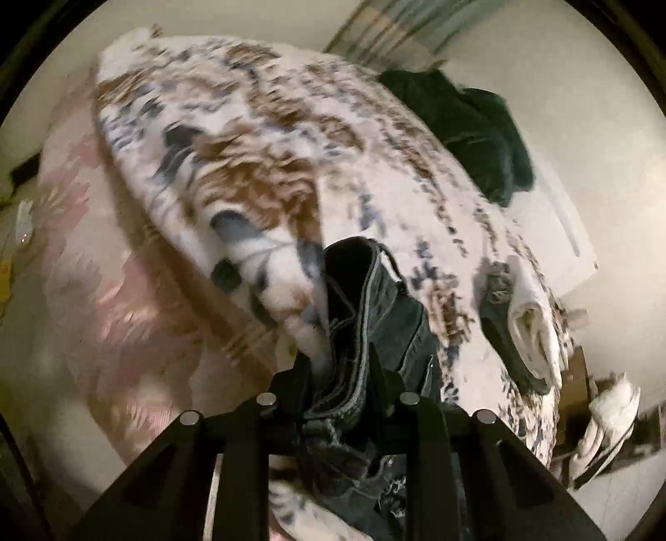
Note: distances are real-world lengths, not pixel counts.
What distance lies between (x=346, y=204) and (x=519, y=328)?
1.376ft

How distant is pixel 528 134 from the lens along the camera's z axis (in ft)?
3.724

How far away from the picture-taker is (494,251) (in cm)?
74.0

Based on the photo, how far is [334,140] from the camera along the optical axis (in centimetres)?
44.5

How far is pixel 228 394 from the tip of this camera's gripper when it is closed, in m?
0.113

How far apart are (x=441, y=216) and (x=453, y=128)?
0.726 meters

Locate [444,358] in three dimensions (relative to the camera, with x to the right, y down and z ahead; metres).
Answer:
(0.163, 0.114, 0.347)

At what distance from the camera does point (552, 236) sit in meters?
1.279

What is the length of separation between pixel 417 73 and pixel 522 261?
3.793 feet

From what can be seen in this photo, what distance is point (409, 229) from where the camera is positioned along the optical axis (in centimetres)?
44.8

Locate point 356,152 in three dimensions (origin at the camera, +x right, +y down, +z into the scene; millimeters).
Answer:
(43, -262, 469)

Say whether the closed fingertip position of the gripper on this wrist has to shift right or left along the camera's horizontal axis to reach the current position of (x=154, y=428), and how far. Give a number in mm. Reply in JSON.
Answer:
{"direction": "left", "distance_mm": 140}

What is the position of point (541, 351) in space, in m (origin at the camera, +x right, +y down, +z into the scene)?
(0.443, 0.150, 0.402)

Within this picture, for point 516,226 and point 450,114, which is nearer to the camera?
point 450,114

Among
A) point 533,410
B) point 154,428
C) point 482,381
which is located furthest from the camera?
point 533,410

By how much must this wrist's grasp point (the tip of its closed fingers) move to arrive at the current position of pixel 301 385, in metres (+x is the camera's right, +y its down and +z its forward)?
(-0.011, -0.001, -0.052)

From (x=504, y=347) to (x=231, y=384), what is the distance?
53.8 cm

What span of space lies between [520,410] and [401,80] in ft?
4.458

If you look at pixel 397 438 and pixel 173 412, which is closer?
pixel 397 438

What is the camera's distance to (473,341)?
41.9 centimetres

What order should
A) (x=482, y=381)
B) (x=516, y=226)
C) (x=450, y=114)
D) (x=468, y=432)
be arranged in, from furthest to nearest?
(x=516, y=226) > (x=450, y=114) > (x=482, y=381) > (x=468, y=432)

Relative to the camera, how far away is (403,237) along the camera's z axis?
421mm

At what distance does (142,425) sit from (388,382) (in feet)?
0.624

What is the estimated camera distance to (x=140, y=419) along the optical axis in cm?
13.1

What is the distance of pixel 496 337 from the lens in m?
0.461

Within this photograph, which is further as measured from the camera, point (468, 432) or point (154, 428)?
point (154, 428)

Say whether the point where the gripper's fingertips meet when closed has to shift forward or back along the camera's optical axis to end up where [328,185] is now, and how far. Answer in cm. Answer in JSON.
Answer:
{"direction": "forward", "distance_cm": 23.7}
